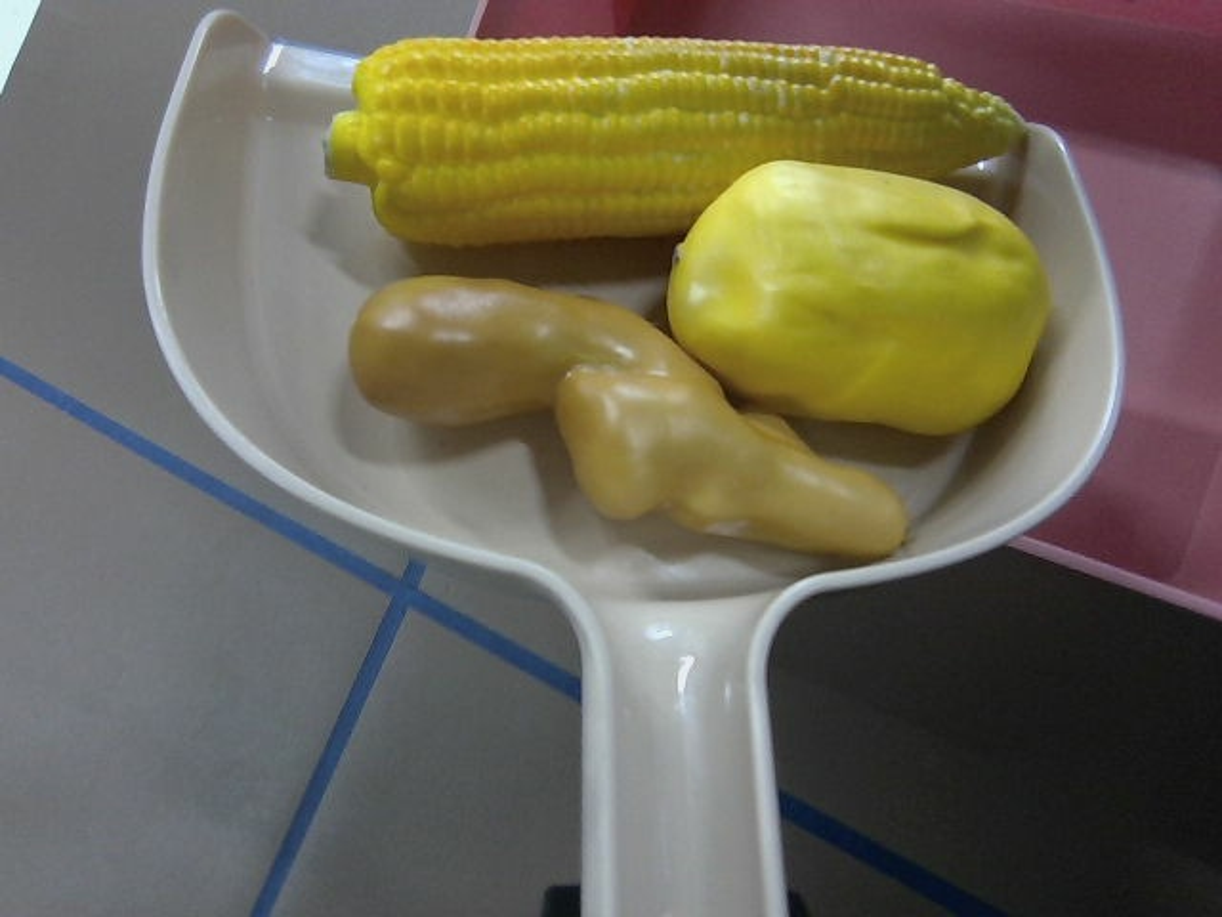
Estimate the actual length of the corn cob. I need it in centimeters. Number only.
17.7

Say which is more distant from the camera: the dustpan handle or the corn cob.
corn cob

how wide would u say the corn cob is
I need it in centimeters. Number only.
4.6

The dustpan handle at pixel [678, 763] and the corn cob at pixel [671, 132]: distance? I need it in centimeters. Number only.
14.7

